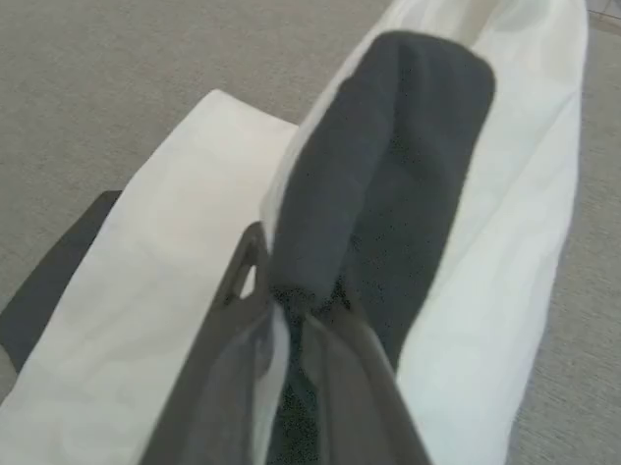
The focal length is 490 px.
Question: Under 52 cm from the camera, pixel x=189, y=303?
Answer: yes

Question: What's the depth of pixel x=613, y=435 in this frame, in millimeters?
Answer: approx. 216 mm

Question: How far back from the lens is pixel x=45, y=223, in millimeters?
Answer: approx. 256 mm

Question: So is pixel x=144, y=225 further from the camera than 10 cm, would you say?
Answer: yes

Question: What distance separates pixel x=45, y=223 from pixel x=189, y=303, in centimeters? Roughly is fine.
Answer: approx. 10 cm

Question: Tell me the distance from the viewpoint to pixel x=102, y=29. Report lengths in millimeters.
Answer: approx. 332 mm

